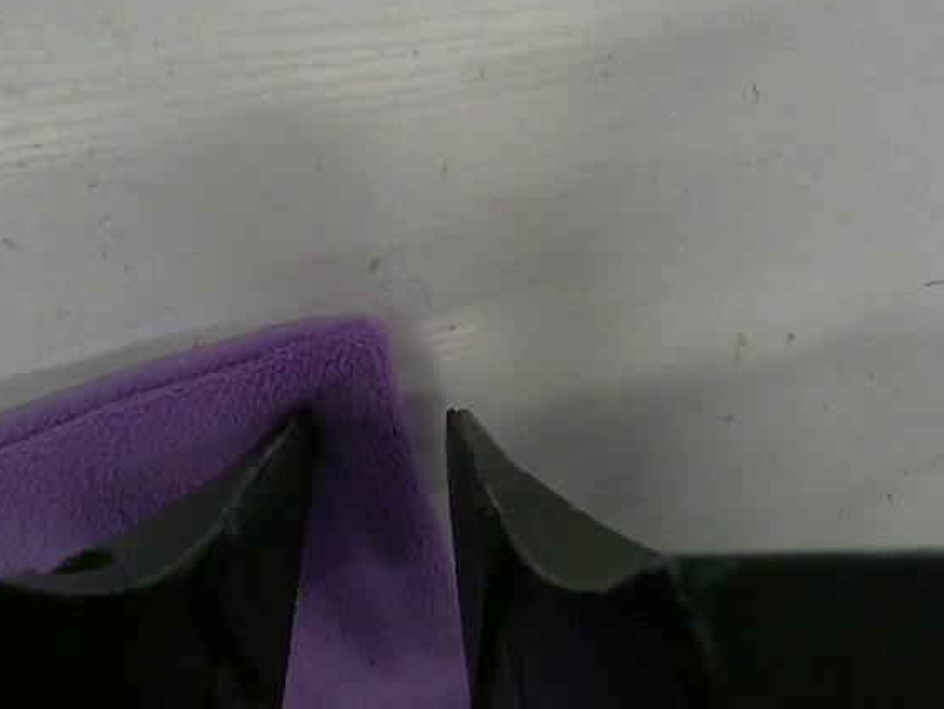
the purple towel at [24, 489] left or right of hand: Left
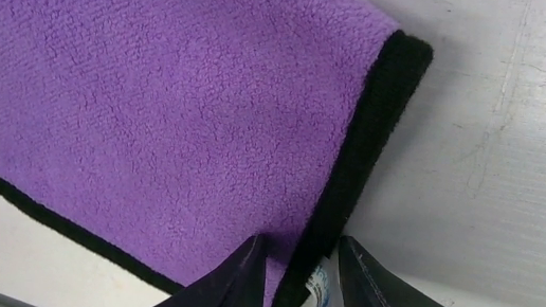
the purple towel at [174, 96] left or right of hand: Left
